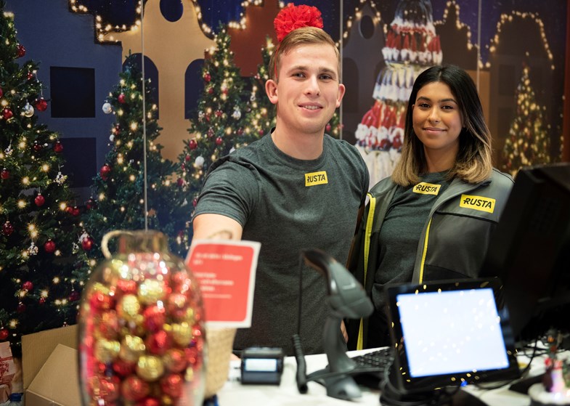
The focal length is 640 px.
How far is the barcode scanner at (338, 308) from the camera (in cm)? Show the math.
Edge pixels: (318, 249), (303, 393)
Real span ≈ 31.0 cm
Span in the image = √((318 − 303)² + (393 − 249)²) = 145 px
Distance from the camera = focal length × real span / span in the image = 640 × 31.0 / 145 = 136.8 cm
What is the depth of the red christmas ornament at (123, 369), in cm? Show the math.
Edge pixels: (111, 367), (135, 367)
Real span ≈ 3.9 cm
Span in the image = 135 − 111 = 24 px
Distance from the camera = focal length × real span / span in the image = 640 × 3.9 / 24 = 104.0 cm
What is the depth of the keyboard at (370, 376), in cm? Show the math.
Edge pixels: (375, 350), (375, 389)
Real span ≈ 9.3 cm
Span in the image = 389 − 350 = 39 px
Distance from the camera = focal length × real span / span in the image = 640 × 9.3 / 39 = 152.6 cm
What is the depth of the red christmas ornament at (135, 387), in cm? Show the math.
Edge pixels: (121, 389), (149, 389)
Real span ≈ 4.7 cm
Span in the image = 149 − 121 = 28 px
Distance from the camera = focal length × real span / span in the image = 640 × 4.7 / 28 = 107.4 cm
